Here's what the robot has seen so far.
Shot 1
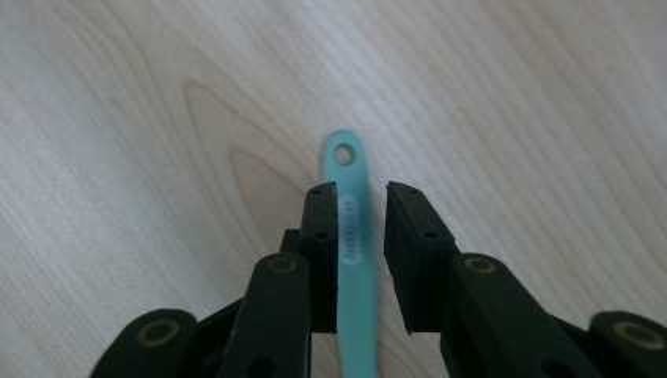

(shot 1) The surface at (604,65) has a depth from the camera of 132 mm.
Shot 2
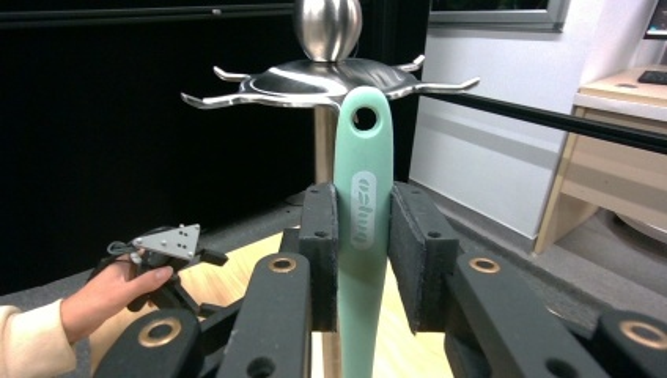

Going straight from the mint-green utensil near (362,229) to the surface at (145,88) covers 1375 mm.
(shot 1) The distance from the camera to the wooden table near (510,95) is 131 mm.
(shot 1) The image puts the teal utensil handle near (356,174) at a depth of 128 mm.
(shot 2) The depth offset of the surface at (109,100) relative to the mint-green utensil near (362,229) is 1077 mm.
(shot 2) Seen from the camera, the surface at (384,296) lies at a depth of 556 mm.
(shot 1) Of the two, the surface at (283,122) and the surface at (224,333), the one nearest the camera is the surface at (224,333).
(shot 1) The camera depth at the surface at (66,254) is 124 mm.
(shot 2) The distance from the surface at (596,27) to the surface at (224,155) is 1465 mm.
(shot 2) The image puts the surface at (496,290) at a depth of 61 mm.
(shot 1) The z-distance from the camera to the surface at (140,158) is 123 mm.
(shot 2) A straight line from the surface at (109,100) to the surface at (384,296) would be 1170 mm long.
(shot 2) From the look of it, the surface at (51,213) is 1224 mm from the camera.
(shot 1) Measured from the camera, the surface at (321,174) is 128 mm away.
